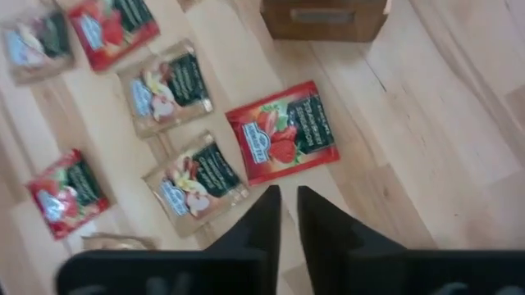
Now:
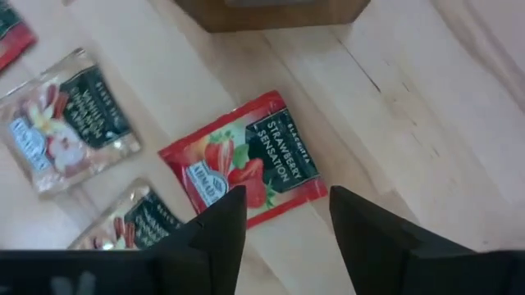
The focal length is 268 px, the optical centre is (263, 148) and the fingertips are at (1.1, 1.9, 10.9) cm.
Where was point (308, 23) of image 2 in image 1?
[341, 39]
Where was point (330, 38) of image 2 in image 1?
[355, 51]
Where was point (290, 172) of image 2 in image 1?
[315, 139]
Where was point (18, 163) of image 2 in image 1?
[129, 110]
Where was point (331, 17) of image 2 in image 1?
[357, 37]
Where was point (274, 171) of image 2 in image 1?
[303, 136]
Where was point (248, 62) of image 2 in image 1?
[296, 61]
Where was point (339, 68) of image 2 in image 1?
[359, 71]
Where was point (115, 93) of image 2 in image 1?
[202, 70]
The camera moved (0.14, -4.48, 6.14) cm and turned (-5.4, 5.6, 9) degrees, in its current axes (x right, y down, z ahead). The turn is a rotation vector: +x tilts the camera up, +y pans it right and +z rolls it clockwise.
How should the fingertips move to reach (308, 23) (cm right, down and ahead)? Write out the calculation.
Same point in image 1: (341, 39)
Lens distortion: small, but the shift is too small to rely on once the turn is undone
Depth ≈ 13.3 cm
Right of the camera = (x - centre x) · depth / focal length = (308 - 263) · 13.3 / 268 = 2.2 cm
Down from the camera = (y - centre y) · depth / focal length = (23 - 148) · 13.3 / 268 = -6.2 cm
Offset = (right, down, depth) - fingertips = (2.2, -6.2, 13.3) - (1.1, 1.9, 10.9) = (1.1, -8.1, 2.4) cm
If I closed now, would that point be between the fingertips? no
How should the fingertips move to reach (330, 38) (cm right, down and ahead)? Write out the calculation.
Same point in image 1: (355, 51)
Lens distortion: small
With the camera's turn undone = (355, 51) rotated by (5.4, -5.6, -9) degrees = (311, 13)
Disparity in y = 13 - 38 = -25 px
Pixels from centre = 13 - 148 = -135 px
Depth = (focal length · move down - pixels from centre · move ahead) / disparity = (268 · (-4.48) - (-135) · 6.14) / (-25) = (-1200.64 - (-828.9)) / (-25) = -371.74 / (-25) = 14.9 cm
Right of the camera = (x - centre x) · depth / focal length = (330 - 263) · 14.9 / 268 = 3.7 cm
Down from the camera = (y - centre y) · depth / focal length = (38 - 148) · 14.9 / 268 = -6.1 cm
Offset = (right, down, depth) - fingertips = (3.7, -6.1, 14.9) - (1.1, 1.9, 10.9) = (2.6, -8.0, 4.0) cm
If I closed now, would that point be between the fingertips? no
